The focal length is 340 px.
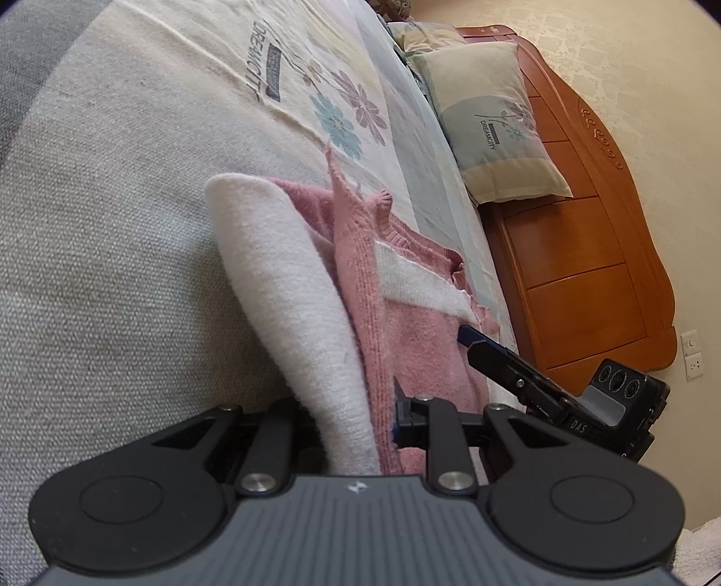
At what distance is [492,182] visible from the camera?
2.974 ft

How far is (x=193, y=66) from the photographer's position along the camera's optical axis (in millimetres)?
118

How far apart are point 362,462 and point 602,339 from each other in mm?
1068

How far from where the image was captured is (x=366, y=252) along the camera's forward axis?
4.91 inches

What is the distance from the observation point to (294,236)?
0.340 ft

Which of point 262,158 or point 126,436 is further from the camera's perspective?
point 262,158

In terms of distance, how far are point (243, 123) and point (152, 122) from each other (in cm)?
6.0

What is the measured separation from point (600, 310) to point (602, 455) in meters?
1.070

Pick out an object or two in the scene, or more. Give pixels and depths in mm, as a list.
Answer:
- bedspread (134, 225): 86 mm
- pillow (490, 121): 867 mm
- wooden headboard (586, 252): 907 mm

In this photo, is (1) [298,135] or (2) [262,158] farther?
(1) [298,135]

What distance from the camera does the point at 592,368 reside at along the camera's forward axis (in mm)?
831

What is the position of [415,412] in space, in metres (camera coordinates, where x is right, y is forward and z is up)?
(0.019, 0.106, -0.035)

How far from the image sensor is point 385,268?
7.92 inches

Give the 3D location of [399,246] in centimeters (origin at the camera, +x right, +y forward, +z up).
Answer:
(3.3, 25.5, 4.5)

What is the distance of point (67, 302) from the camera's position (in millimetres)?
63

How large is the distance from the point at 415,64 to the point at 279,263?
4.315 feet

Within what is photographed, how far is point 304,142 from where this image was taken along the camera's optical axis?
202mm

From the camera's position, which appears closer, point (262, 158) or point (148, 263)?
point (148, 263)
